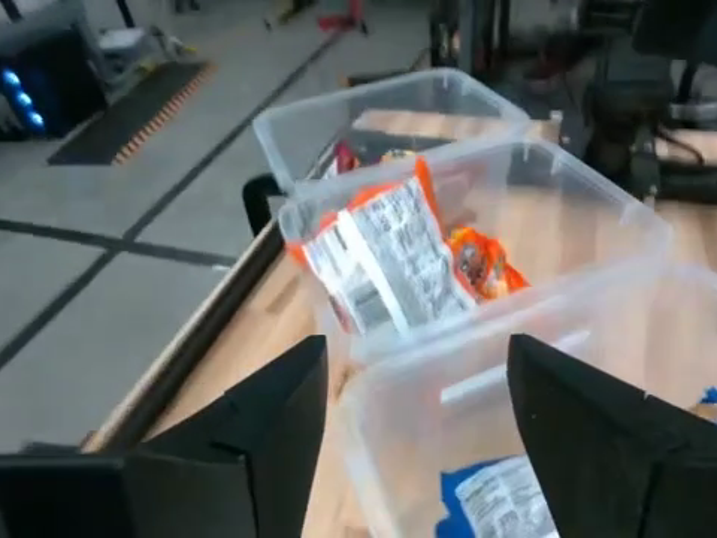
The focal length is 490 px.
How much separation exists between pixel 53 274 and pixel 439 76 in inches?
81.60

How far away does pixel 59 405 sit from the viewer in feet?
5.16

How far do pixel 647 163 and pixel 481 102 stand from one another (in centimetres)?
21.6

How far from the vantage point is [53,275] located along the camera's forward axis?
2.08 metres

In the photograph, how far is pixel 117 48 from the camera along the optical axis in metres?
3.71

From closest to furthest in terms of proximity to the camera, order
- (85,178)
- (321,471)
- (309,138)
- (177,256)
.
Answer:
1. (321,471)
2. (309,138)
3. (177,256)
4. (85,178)

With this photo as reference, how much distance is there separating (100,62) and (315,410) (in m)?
4.16

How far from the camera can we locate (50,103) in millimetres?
3038

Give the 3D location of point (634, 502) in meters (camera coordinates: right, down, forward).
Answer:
(0.036, 0.031, 0.061)

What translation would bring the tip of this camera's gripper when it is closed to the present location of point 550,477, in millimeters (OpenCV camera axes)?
(21, 17, -25)

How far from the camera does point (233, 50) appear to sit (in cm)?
384.4

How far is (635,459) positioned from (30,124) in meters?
3.79

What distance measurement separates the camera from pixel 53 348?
1.76 metres

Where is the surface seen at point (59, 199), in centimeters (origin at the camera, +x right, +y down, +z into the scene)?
(-154.9, -35.9, 253.1)

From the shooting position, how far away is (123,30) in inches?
154.30

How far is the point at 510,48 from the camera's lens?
7.793 ft

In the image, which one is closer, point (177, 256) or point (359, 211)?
point (359, 211)

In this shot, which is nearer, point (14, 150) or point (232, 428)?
point (232, 428)

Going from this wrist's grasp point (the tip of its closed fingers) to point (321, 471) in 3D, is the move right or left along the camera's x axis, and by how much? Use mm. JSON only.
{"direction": "left", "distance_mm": 44}

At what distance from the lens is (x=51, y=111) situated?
3.06m

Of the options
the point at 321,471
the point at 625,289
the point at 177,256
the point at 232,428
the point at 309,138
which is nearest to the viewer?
the point at 232,428

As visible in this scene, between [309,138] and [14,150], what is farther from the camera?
[14,150]

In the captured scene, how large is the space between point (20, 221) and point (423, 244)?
271.5 centimetres

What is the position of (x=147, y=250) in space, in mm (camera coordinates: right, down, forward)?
(-909, -80, 2103)

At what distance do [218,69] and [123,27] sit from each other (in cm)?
114.6

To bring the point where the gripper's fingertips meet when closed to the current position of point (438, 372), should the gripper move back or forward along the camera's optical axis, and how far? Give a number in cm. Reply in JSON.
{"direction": "forward", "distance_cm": 18.9}

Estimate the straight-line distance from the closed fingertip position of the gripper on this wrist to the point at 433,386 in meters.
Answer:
0.20
